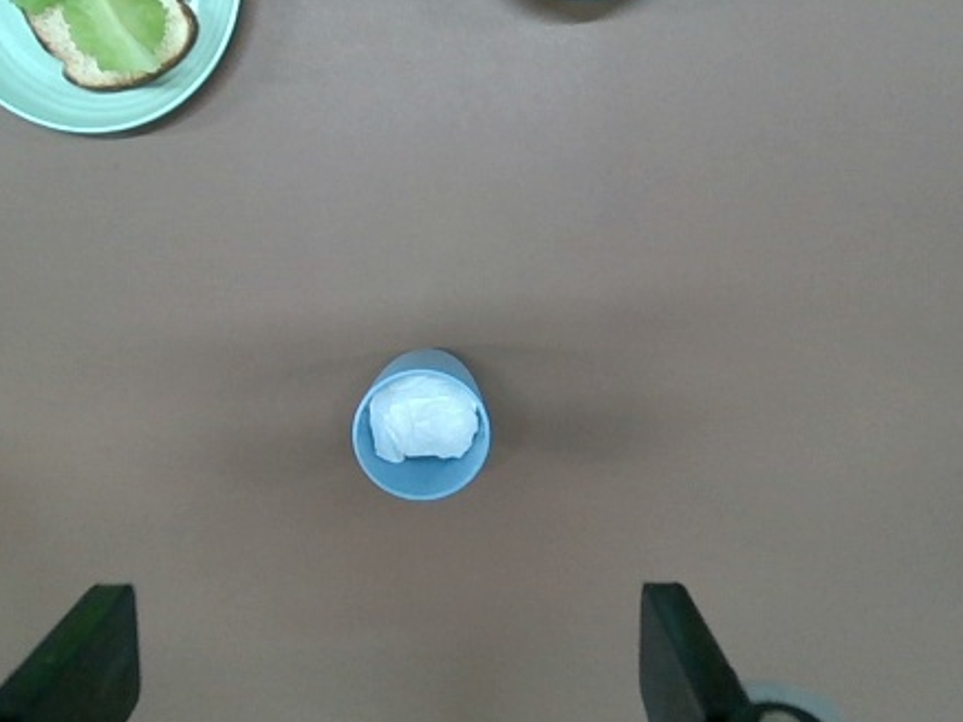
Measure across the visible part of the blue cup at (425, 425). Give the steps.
Actual span ≈ 8.5 cm
Edges: (372, 479), (473, 378)
Span in the image = √((473 - 372)² + (479 - 378)²) = 143 px
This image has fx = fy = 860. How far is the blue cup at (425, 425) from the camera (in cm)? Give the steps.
Distance from the camera = focal length × actual span / span in the image = 860 × 8.5 / 143 = 51.1 cm
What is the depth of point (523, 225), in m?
0.573
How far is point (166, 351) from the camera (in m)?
0.591
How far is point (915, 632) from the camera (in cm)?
61.9
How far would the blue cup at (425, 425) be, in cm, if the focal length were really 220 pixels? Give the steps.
Distance from the camera = focal length × actual span / span in the image = 220 × 8.5 / 143 = 13.1 cm
